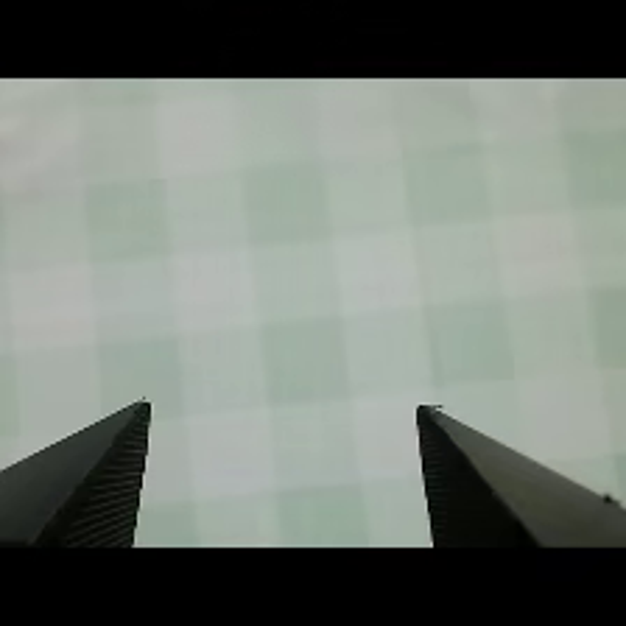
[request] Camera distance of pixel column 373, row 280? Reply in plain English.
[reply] Estimated at 327 mm.
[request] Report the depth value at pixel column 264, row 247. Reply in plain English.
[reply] About 330 mm.
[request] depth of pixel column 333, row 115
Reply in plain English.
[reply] About 337 mm from the camera.
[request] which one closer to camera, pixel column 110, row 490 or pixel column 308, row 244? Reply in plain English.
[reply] Pixel column 110, row 490, it seems.
